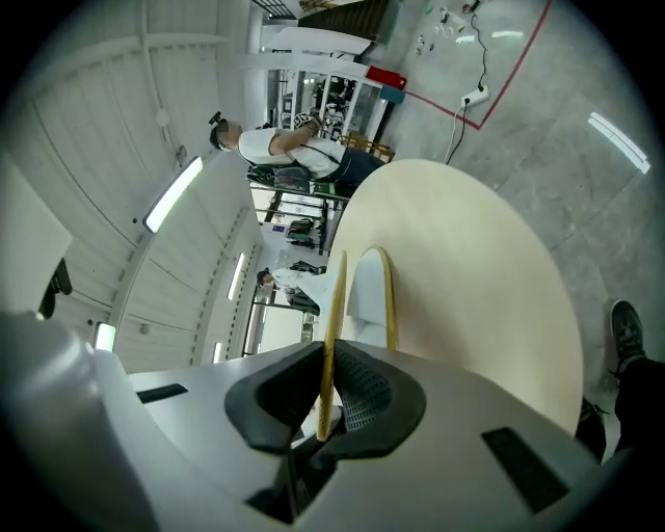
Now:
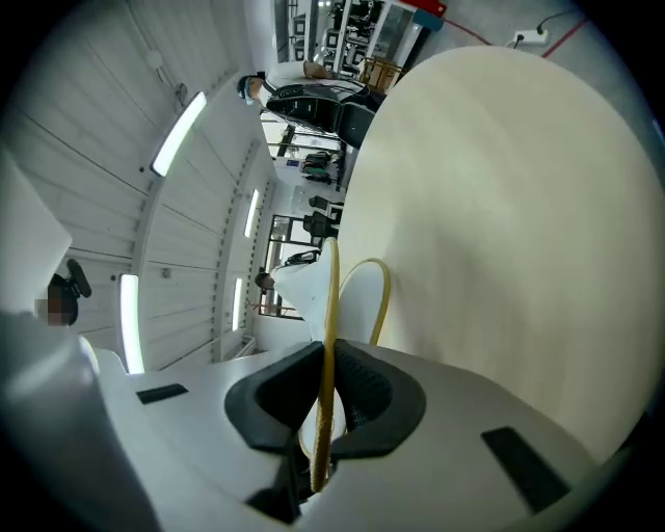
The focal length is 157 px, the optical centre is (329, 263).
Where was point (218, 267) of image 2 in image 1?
[198, 329]
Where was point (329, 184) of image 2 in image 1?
[313, 248]
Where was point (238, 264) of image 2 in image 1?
[219, 327]
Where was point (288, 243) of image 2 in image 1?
[271, 306]
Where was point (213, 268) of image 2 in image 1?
[193, 330]
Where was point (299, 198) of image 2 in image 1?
[284, 262]
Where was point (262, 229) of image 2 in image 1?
[246, 291]
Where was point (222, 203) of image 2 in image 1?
[209, 264]
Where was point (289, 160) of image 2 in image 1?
[275, 226]
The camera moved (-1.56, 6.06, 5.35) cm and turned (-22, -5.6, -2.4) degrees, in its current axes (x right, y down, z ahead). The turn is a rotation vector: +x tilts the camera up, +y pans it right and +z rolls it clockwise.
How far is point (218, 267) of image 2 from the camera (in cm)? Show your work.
Match in image 1: (198, 329)
Lens distortion: too large to triangulate
Estimated depth ≈ 296.9 cm
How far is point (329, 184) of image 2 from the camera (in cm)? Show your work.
Match in image 1: (313, 248)
Lens distortion: small
With the camera's turn undone = (313, 248) rotated by (22, 5.6, 2.4) degrees = (330, 181)
Disparity in y = 181 - 184 = -3 px, too small to triangulate
Estimated depth ≈ 523.4 cm
